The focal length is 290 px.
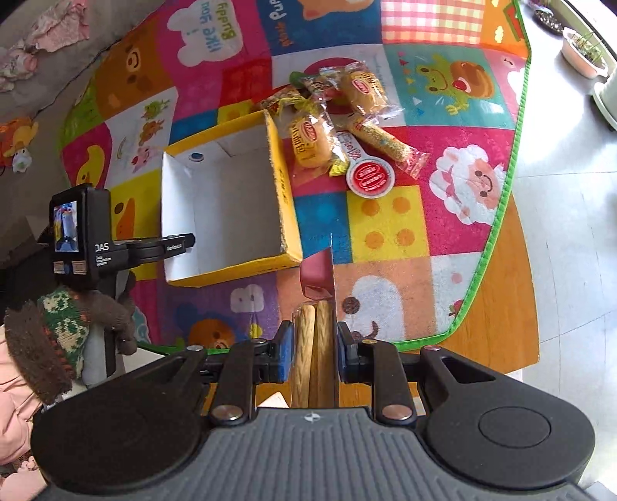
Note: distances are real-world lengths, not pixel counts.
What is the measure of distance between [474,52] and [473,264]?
402 mm

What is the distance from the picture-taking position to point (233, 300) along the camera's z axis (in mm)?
371

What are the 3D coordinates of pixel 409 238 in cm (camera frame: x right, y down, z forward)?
(12.1, -2.6, 34.6)

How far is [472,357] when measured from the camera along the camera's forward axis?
0.31 meters

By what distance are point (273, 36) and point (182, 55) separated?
16.9 centimetres

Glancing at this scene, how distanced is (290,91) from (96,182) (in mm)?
486

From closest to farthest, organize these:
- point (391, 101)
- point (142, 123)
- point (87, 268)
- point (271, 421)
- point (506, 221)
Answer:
point (271, 421) < point (87, 268) < point (506, 221) < point (391, 101) < point (142, 123)

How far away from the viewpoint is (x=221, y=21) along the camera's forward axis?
34.1 cm

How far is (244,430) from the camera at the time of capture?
51 mm

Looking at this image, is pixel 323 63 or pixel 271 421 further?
pixel 323 63

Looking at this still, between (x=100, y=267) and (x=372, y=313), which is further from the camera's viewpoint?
(x=372, y=313)

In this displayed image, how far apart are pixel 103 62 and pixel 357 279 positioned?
2.308ft

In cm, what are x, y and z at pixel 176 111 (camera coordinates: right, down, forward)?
(-25.9, -28.0, 44.9)

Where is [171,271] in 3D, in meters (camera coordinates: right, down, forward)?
(-0.171, 0.015, 0.319)

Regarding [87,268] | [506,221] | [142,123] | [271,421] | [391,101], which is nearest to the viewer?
[271,421]

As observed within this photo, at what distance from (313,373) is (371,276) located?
0.24 metres

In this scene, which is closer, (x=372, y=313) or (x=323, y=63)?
(x=372, y=313)

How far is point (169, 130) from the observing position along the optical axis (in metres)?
0.44

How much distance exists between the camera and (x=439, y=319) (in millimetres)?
326

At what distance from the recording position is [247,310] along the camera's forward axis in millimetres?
366

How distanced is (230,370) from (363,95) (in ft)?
1.24

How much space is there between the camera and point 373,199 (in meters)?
0.36

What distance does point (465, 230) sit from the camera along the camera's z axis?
1.099 ft
